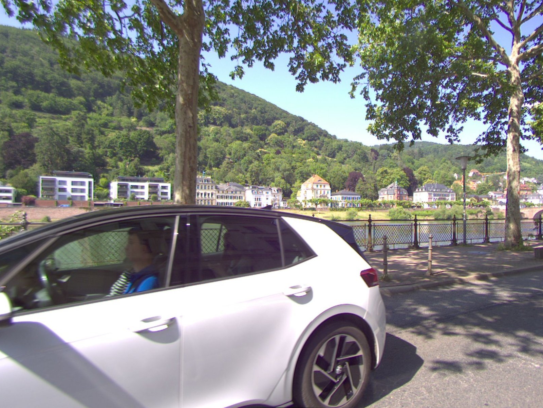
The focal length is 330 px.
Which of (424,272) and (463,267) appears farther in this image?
(463,267)

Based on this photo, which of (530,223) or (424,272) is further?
(530,223)

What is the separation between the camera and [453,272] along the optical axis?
24.2 ft

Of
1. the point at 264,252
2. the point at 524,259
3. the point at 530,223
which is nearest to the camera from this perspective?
the point at 264,252

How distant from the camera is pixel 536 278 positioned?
7.07 meters

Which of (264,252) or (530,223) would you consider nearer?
(264,252)

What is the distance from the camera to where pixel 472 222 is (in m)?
15.1

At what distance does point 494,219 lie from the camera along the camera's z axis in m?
15.9

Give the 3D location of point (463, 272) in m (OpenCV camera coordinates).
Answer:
(4.40, 1.51, 7.45)

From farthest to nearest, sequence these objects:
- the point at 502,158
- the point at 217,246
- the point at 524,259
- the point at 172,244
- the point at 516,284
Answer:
the point at 502,158, the point at 524,259, the point at 516,284, the point at 172,244, the point at 217,246

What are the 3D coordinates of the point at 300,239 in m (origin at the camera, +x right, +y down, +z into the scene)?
(0.28, 0.33, 3.19)

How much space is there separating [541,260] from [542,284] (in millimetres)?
3191

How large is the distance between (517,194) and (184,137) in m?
12.4

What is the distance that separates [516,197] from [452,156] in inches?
118

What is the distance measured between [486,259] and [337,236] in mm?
8823

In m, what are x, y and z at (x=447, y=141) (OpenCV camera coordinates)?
(9.37, -3.17, 17.39)

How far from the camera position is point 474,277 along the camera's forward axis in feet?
23.9

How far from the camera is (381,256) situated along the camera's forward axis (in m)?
2.90

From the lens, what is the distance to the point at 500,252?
10.7m

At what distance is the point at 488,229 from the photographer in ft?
51.4

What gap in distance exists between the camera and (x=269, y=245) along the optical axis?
3.46 m

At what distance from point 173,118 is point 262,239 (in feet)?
14.4

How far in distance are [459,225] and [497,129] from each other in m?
5.70
